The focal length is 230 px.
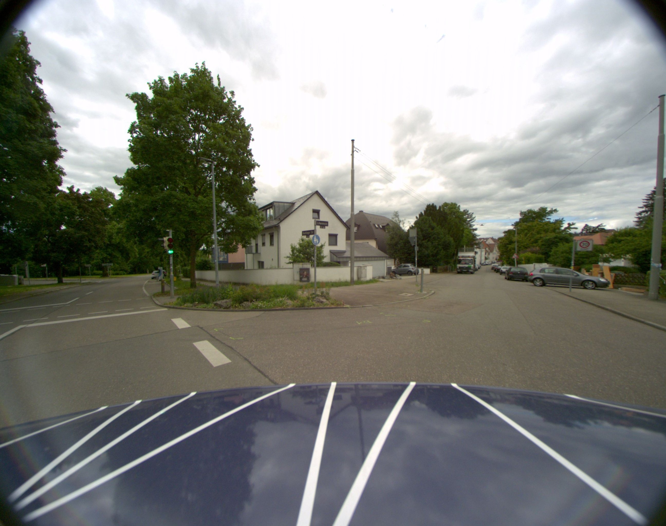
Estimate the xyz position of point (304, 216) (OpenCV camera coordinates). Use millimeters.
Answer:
(-2950, -4923, 23370)

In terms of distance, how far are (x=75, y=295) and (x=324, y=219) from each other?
20.7m

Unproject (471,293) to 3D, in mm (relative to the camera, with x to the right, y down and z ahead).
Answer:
(7230, 1470, 12355)

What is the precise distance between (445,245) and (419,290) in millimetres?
24671

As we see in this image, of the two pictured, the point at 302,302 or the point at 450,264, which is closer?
the point at 302,302

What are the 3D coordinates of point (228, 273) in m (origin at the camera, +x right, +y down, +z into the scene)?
(-9.27, 0.73, 20.42)

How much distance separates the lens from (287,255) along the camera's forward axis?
74.1 ft

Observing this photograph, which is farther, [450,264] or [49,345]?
[450,264]

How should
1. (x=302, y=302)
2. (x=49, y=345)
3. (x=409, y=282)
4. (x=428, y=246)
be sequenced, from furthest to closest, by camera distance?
(x=428, y=246) > (x=409, y=282) > (x=302, y=302) > (x=49, y=345)

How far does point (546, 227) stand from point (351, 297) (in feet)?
195

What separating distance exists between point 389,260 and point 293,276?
2226cm

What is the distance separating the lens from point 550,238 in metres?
39.6

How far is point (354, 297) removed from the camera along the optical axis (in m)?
10.8

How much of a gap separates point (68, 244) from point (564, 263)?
55.3 m

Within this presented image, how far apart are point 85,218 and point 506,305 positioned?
4450 centimetres

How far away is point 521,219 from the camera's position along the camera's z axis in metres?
51.6

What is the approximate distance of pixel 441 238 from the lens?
3332 cm

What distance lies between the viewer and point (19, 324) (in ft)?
25.1

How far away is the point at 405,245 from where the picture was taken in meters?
35.8

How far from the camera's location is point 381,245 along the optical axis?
39809 millimetres

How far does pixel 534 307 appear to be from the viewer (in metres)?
8.63

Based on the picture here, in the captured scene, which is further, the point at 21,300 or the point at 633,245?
the point at 633,245

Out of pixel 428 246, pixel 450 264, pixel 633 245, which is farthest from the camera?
pixel 450 264
